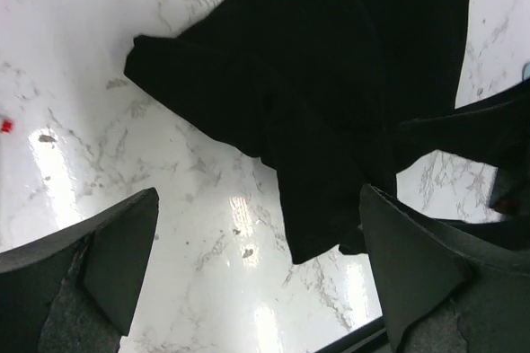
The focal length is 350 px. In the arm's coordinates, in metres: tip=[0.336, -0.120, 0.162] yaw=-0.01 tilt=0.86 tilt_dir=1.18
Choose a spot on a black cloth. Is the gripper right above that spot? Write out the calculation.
Black cloth: at (337, 46)
Where the gripper would land: (186, 156)
Error right in the picture ≈ 0.122 m
Error up in the picture ≈ 0.090 m
Picture right, in the arm's axes = (cos(yaw), sin(yaw)) = (cos(-0.01), sin(-0.01)) = (1.000, -0.010)
Picture up, in the arm's axes = (-sin(yaw), cos(yaw)) = (0.010, 1.000)
Move = error right × picture right + error up × picture up = 0.122 × (1.000, -0.010) + 0.090 × (0.010, 1.000) = (0.123, 0.089) m
New position = tip + move = (0.336, -0.120) + (0.123, 0.089) = (0.459, -0.031) m
Length of the move = √(0.123² + 0.089²) = 0.152 m
Lined up (within 0.02 m)? 0.152 ≥ 0.02, so no
